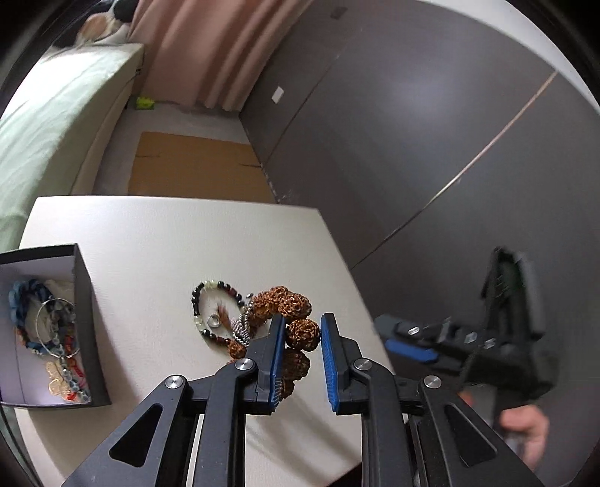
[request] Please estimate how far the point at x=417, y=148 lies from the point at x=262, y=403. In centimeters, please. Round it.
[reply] The distance is about 67 centimeters.
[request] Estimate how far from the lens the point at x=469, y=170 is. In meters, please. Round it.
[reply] Estimated at 0.43 meters.
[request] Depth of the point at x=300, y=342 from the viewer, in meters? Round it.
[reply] Its depth is about 0.11 meters.
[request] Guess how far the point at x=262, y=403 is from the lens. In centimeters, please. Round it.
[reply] 6 centimeters.
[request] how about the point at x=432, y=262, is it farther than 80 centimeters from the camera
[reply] No.
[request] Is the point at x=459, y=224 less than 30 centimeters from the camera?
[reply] No.
